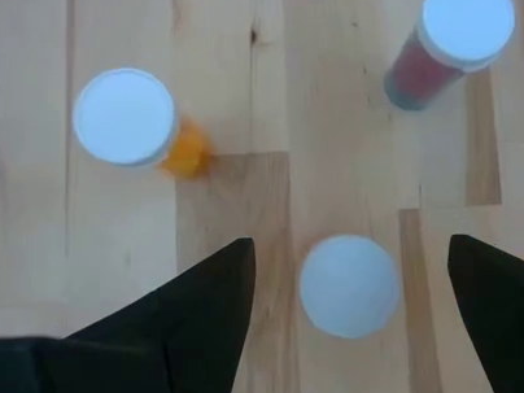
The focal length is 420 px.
(1) If the gripper pulled the orange bottle near (125,118) sideways toward itself, which way would the orange bottle near (125,118) slide, right or left, from the camera's view?
Solution: right
(2) If the pink-pill bottle near (461,23) started tipping sideways toward the orange bottle near (125,118), which side of the pink-pill bottle near (461,23), right or left as the camera sees it, would need a brace?
Solution: left
(3) After turning the picture upside down, would the pink-pill bottle near (461,23) end up nearer the bottom edge than the orange bottle near (125,118)?
Solution: yes
